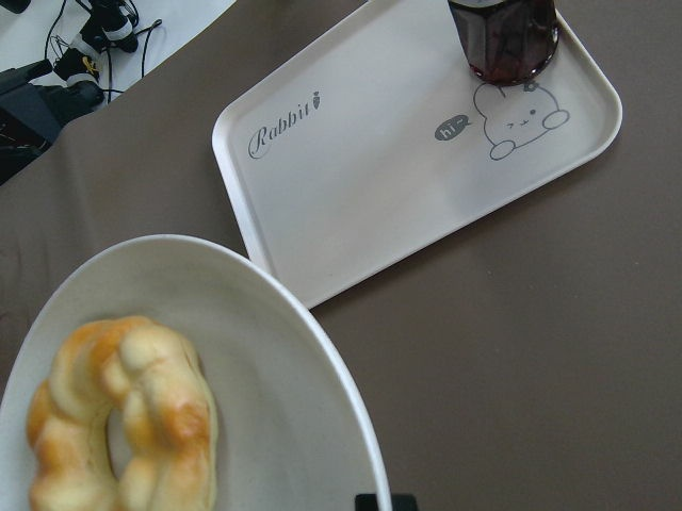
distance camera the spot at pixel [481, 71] 366 millimetres or so.
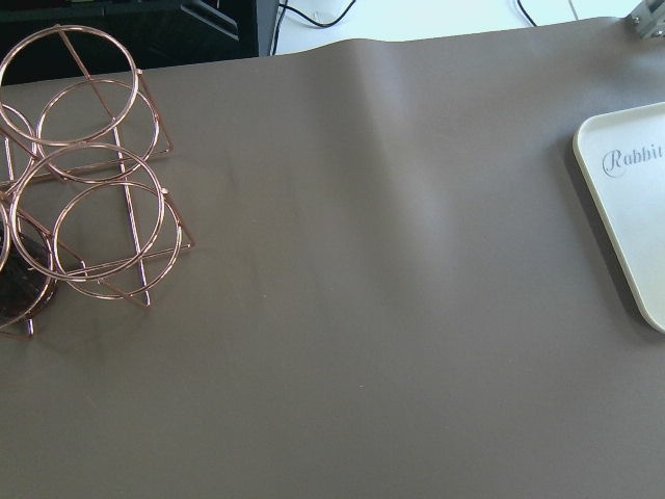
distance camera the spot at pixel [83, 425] 360 millimetres or so.
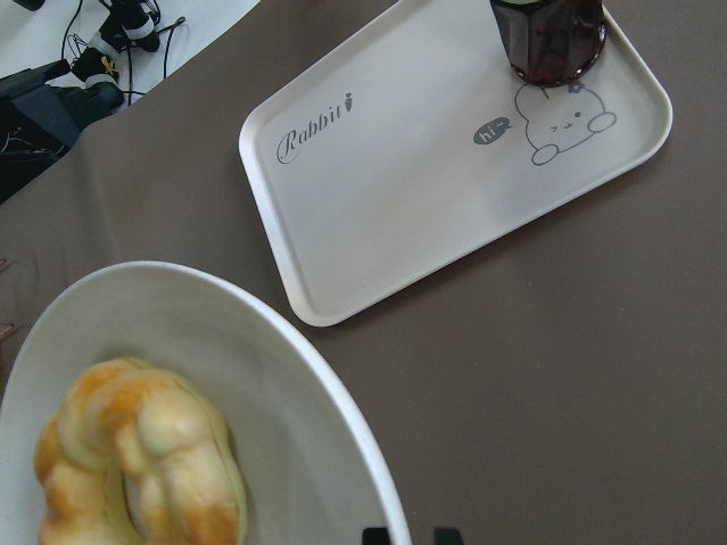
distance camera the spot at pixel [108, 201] 582 millimetres or so.
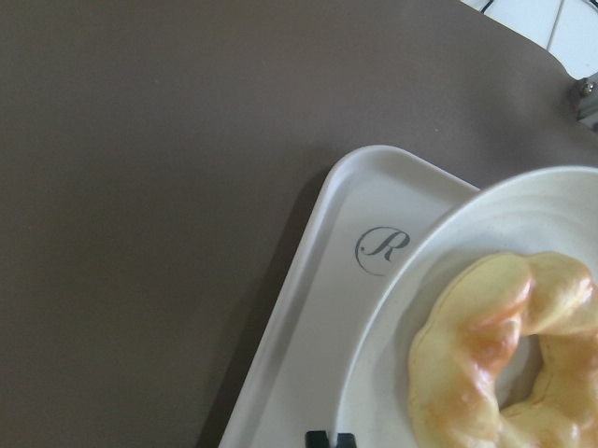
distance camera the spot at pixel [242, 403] 197 millimetres or so.
